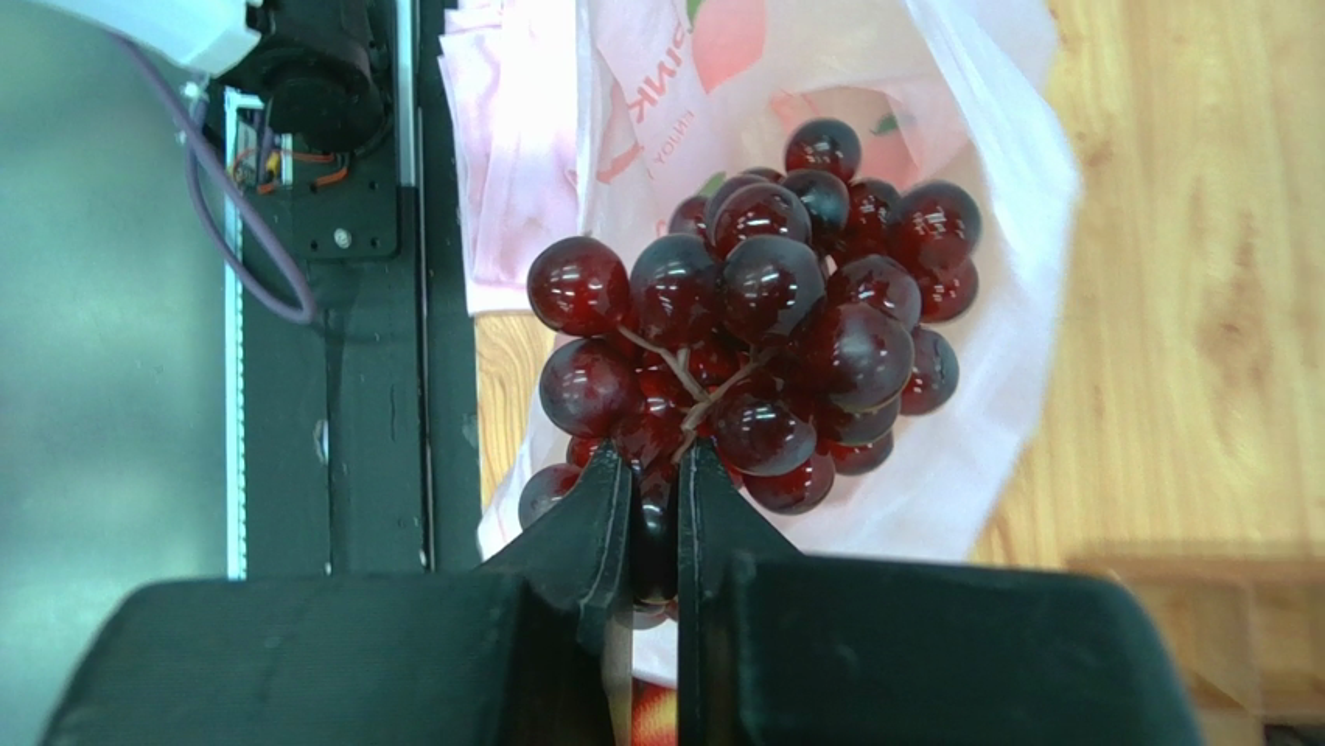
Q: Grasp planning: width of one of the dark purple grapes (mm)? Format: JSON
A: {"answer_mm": 19}
